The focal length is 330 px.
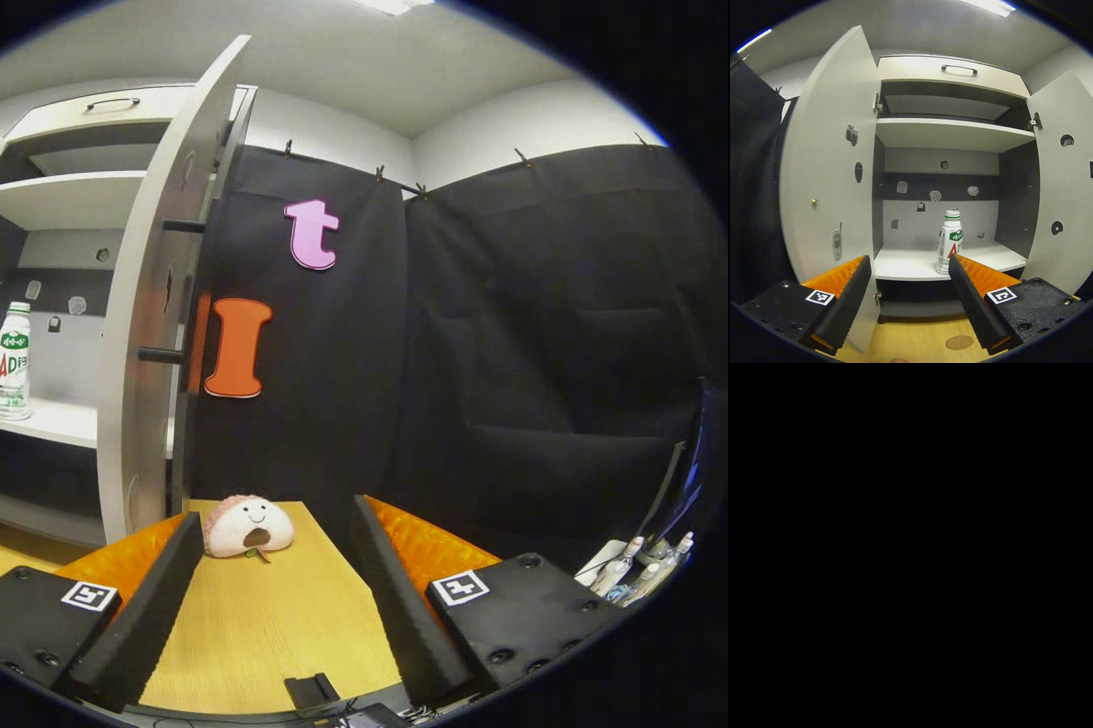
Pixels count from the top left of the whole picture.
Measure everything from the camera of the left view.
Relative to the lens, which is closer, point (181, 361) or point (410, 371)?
point (181, 361)

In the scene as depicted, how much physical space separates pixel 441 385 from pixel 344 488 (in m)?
0.504

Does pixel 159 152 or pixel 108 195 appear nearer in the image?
pixel 159 152

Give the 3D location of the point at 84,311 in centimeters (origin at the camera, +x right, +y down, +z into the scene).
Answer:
(-60.9, -14.7, 51.2)

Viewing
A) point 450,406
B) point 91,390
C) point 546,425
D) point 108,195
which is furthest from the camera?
point 450,406

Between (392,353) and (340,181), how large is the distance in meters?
0.755

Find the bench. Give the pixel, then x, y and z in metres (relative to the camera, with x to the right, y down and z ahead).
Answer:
[268,617], at (-0.126, 0.529, 0.403)

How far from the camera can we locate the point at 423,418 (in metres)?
1.065

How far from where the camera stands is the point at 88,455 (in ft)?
1.777

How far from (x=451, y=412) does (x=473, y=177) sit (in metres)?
0.965

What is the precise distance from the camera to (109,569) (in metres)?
0.061

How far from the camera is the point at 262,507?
618 mm

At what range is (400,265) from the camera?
1.123m

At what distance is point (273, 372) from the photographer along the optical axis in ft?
2.964

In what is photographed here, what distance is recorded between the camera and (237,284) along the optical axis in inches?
33.46

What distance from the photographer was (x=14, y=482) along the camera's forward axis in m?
0.320

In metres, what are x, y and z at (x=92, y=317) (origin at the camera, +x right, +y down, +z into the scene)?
(-0.589, -0.126, 0.523)

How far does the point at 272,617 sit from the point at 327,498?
598mm

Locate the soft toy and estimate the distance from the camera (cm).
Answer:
[250, 526], 58.1 cm
